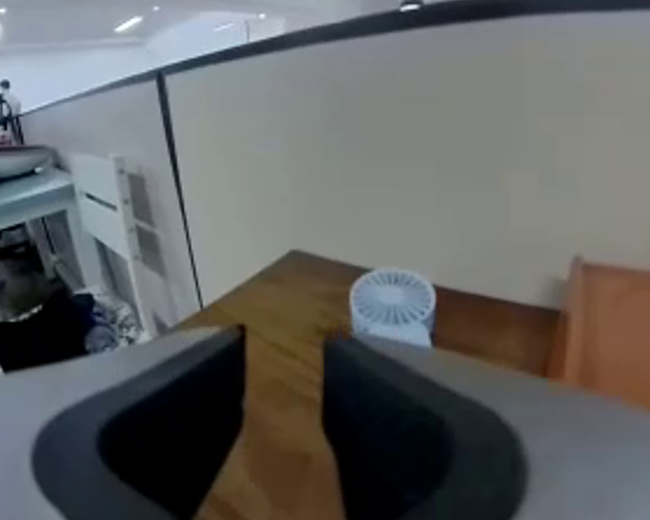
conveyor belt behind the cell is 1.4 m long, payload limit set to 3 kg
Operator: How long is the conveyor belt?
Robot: 1.4 m
Operator: What's the camera's distance to the fan @ <397, 306>, in millimetres?
Robot: 292 mm
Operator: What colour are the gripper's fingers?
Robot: The fingers are black.
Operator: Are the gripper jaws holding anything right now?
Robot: No, they're empty.
Operator: Estimate the camera's range to the surface at <280, 355>. [millimetres]
Robot: 309 mm
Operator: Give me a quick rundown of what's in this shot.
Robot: An open gripper points at a brown wooden surface with a small round fan on it, with a pale partition wall behind, an orange-brown object on the right, and white furniture and dark fabric on the left.
Operator: At what distance from the camera does the surface at <131, 218> appear, in millimetres?
Robot: 679 mm
Operator: what is distance of the surface at <133, 232> to the camera
[millimetres]
Robot: 696 mm
